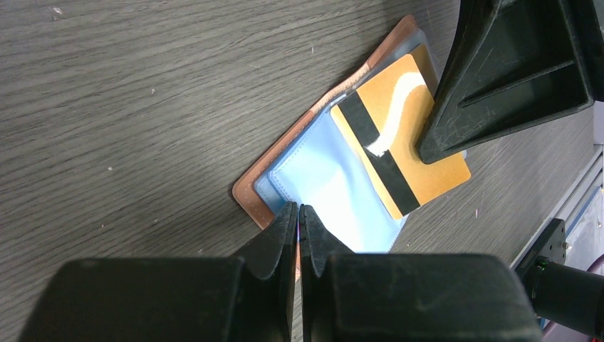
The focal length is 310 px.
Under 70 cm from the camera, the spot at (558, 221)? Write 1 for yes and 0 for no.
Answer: 1
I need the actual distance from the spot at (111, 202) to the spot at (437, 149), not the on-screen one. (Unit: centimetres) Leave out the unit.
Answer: 16.0
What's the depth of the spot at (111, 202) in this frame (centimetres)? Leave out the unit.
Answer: 11.2
